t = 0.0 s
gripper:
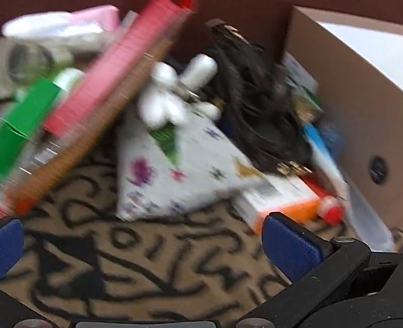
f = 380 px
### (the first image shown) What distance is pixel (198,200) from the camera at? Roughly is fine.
28 cm.

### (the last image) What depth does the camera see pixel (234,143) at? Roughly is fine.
33 cm.

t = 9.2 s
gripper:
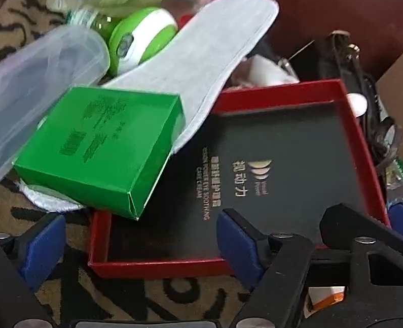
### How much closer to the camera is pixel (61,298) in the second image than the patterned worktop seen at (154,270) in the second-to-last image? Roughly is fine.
9 cm.

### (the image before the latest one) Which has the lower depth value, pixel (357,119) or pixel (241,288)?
Pixel (241,288).

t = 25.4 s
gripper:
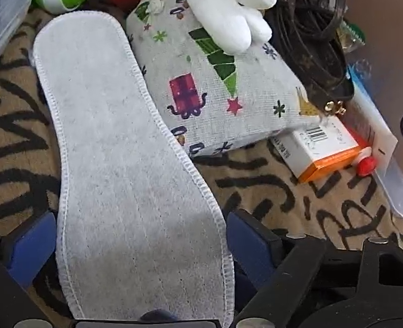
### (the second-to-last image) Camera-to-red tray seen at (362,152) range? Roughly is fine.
18 cm.

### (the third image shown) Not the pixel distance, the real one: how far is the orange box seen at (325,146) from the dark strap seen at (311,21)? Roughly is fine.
9 cm.

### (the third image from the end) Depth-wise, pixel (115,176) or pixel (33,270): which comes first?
Pixel (33,270).

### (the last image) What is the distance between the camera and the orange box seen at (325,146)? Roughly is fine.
25 cm.

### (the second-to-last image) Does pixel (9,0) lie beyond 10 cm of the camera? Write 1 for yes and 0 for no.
1

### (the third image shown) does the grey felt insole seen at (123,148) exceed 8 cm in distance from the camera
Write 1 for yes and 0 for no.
1

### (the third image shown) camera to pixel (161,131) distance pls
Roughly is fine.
19 cm.

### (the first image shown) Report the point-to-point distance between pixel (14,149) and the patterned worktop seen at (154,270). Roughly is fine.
12 cm.

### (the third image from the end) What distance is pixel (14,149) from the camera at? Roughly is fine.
22 cm.

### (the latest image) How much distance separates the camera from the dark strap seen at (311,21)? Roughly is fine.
26 cm.

